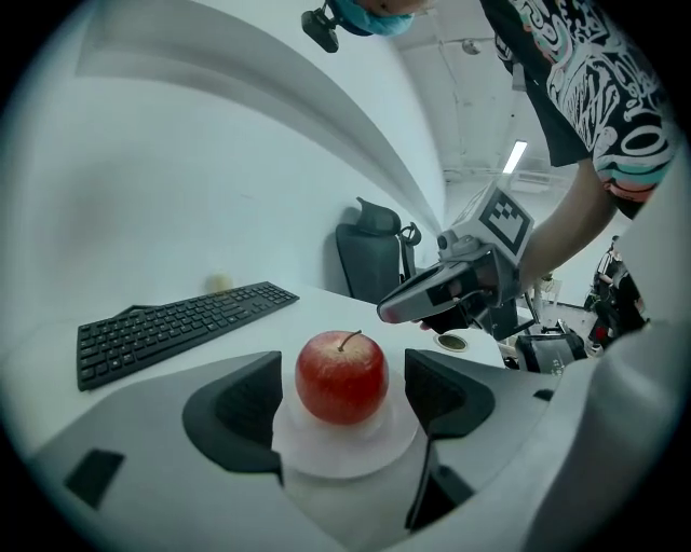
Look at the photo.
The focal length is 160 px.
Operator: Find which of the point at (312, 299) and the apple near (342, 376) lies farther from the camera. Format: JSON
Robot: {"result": "point at (312, 299)"}
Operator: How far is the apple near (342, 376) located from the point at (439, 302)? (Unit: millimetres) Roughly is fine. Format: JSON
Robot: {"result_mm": 114}
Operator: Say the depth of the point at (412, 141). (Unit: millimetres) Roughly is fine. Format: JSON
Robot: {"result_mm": 1173}
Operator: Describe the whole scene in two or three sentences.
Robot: A red apple sits on a white plate between the dark jaws of a gripper, on a white table with a black keyboard to the left. On the right, a person in a face mask and a patterned shirt holds another gripper device with a square black-and-white marker on it. A dark office chair stands in the background of the bright room.
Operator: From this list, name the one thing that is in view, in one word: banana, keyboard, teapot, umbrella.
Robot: Keyboard
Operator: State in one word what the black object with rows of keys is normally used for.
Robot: Typing
